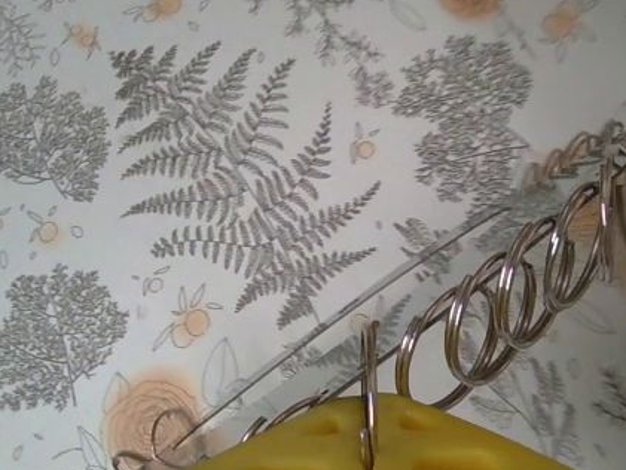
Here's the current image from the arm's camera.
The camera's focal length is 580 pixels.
depth to the point at (159, 101) - 0.271 m.
camera depth of the point at (543, 161) - 0.232 m.
distance the point at (0, 143) to the point at (543, 161) - 0.246 m.
the point at (426, 438) z distance from camera - 0.076 m.
the point at (85, 124) range from camera - 0.275 m.
depth at the point at (275, 362) - 0.233 m.
the point at (0, 143) camera depth - 0.280 m.
distance camera to the point at (436, 330) - 0.224 m.
